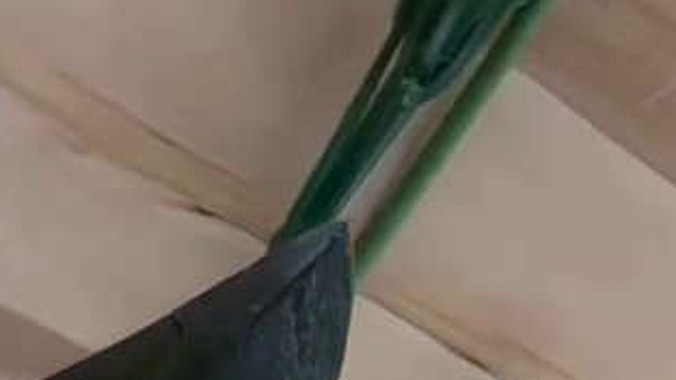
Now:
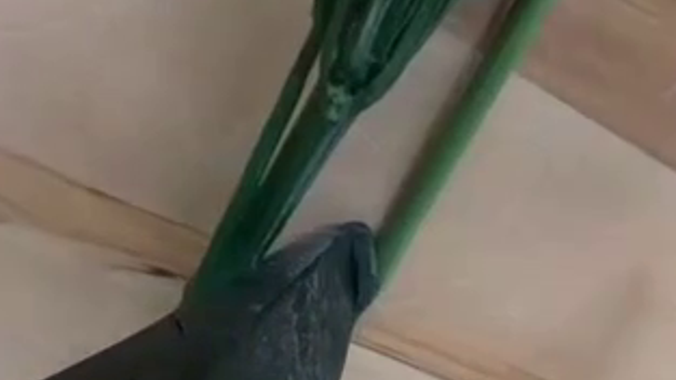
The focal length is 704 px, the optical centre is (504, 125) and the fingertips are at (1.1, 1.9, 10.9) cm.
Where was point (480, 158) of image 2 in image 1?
[481, 141]
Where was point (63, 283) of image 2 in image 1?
[122, 210]
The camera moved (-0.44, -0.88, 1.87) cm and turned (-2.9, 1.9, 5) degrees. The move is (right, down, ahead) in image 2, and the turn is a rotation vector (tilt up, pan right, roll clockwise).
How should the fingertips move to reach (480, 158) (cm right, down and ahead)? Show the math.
Same point in image 1: (481, 141)
Lens distortion: small
Without the rotation = (481, 141) rotated by (2.9, -1.9, -5) degrees = (458, 108)
Shift in y = 108 − 158 = -50 px
Pixels from centre = 108 − 125 = -17 px
Depth = (focal length × move down − pixels from centre × move ahead) ÷ shift = (704 × (-0.88) − (-17) × 1.87) ÷ (-50) = (-619.52 − (-31.79)) ÷ (-50) = -587.73 ÷ (-50) = 11.8 cm
Right of the camera = (x − centre x) × depth ÷ focal length = (480 − 504) × 11.8 ÷ 704 = -0.4 cm
Down from the camera = (y − centre y) × depth ÷ focal length = (158 − 125) × 11.8 ÷ 704 = 0.6 cm
From the fingertips = (right, down, depth) − fingertips = (-0.4, 0.6, 11.8) − (1.1, 1.9, 10.9) = (-1.5, -1.3, 0.9) cm
Between the fingers? maybe
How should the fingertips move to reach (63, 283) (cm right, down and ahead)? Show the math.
Same point in image 1: (122, 210)
Lens distortion: small
Without the rotation = (122, 210) rotated by (2.9, -1.9, -5) degrees = (101, 210)
Shift in y = 210 − 283 = -73 px
Pixels from centre = 210 − 125 = 85 px
Depth = (focal length × move down − pixels from centre × move ahead) ÷ shift = (704 × (-0.88) − 85 × 1.87) ÷ (-73) = (-619.52 − 158.95) ÷ (-73) = -778.47 ÷ (-73) = 10.7 cm
Right of the camera = (x − centre x) × depth ÷ focal length = (63 − 504) × 10.7 ÷ 704 = -6.7 cm
Down from the camera = (y − centre y) × depth ÷ focal length = (283 − 125) × 10.7 ÷ 704 = 2.4 cm
From the fingertips = (right, down, depth) − fingertips = (-6.7, 2.4, 10.7) − (1.1, 1.9, 10.9) = (-7.8, 0.5, -0.2) cm
Between the fingers? no
